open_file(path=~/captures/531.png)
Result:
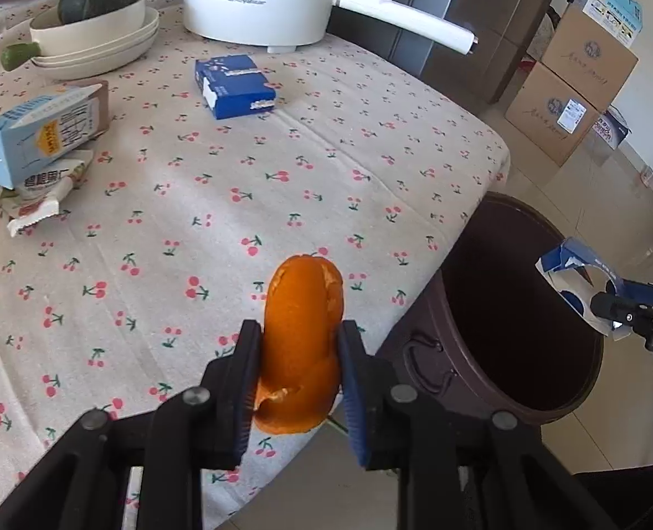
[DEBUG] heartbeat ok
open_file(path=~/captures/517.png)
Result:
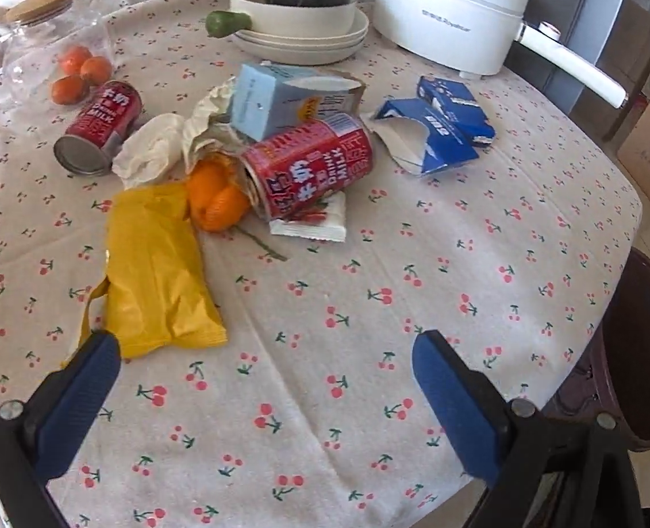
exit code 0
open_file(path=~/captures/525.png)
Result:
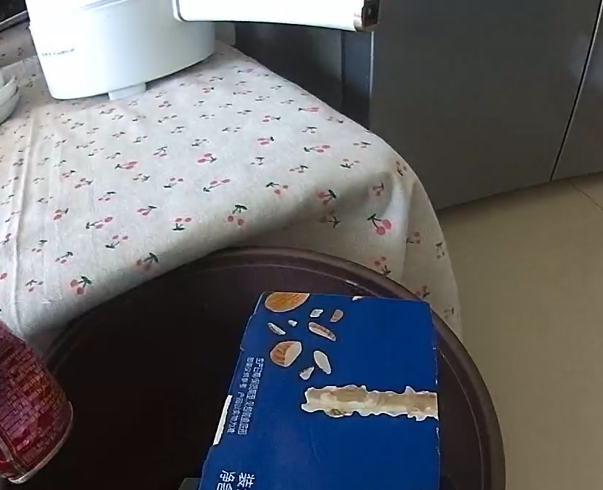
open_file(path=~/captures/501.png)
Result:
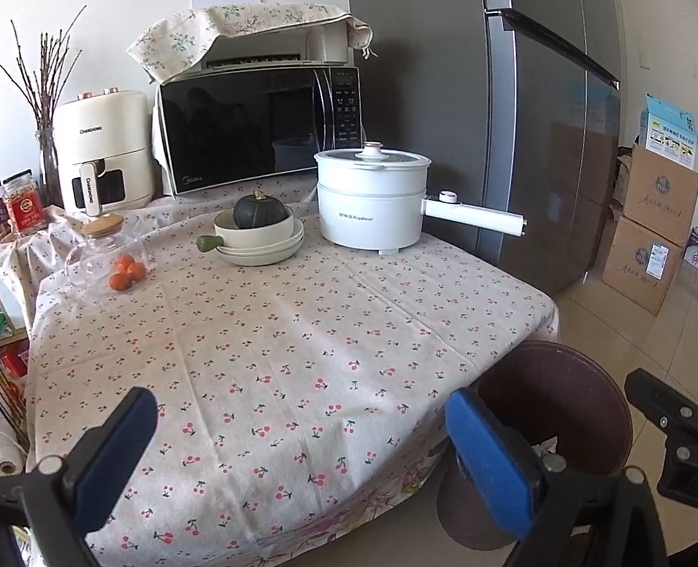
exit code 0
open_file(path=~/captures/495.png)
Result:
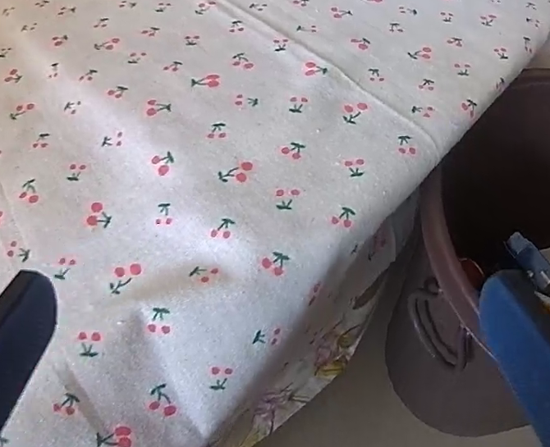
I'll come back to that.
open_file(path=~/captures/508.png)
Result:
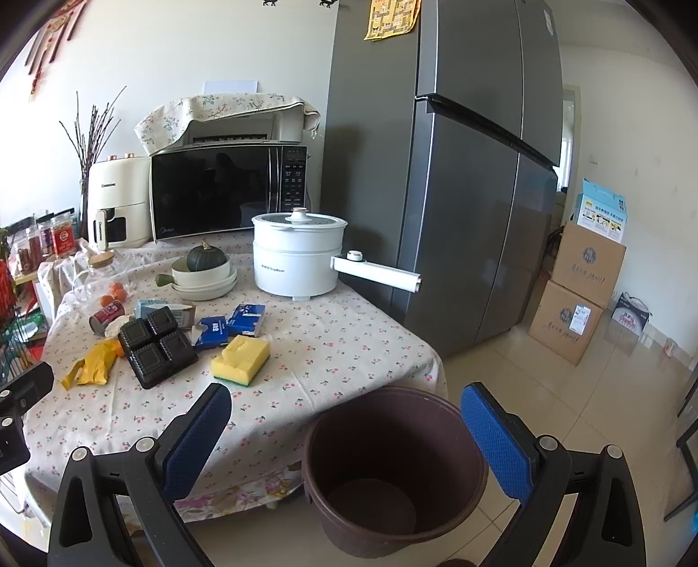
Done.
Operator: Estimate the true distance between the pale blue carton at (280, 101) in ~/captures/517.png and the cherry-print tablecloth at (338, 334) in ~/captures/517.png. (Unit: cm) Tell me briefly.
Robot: ~15.3 cm
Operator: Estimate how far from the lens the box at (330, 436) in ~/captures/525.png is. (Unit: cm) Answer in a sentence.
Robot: I'd say 10.4 cm.
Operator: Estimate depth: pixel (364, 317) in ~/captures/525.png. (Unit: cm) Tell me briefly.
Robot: Looks like 14.0 cm.
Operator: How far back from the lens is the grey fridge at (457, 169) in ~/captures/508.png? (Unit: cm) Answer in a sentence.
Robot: Its depth is about 61.5 cm.
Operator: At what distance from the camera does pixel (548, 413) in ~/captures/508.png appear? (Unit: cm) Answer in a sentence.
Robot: The camera is 68.5 cm from pixel (548, 413) in ~/captures/508.png.
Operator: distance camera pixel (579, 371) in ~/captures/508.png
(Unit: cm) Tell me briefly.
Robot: Around 89.4 cm.
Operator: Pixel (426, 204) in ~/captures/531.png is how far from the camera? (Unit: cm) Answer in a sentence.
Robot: Pixel (426, 204) in ~/captures/531.png sits about 26.9 cm away.
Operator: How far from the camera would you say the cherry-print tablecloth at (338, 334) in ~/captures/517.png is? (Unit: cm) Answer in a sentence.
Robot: That's 21.3 cm.
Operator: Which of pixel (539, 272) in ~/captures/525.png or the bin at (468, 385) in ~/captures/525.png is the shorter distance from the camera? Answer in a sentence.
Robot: It looks like the bin at (468, 385) in ~/captures/525.png is nearer.
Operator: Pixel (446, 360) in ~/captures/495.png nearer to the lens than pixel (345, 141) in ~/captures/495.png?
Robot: No
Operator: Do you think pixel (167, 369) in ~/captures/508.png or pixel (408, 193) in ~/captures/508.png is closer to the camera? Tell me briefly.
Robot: Pixel (167, 369) in ~/captures/508.png.
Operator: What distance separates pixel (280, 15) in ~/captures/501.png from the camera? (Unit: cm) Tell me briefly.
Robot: Depth: 52.1 cm.
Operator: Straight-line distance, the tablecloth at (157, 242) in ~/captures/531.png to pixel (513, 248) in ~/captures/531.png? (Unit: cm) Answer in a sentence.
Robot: That's roughly 41.6 cm.
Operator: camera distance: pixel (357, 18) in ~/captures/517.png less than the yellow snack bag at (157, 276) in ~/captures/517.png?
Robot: No
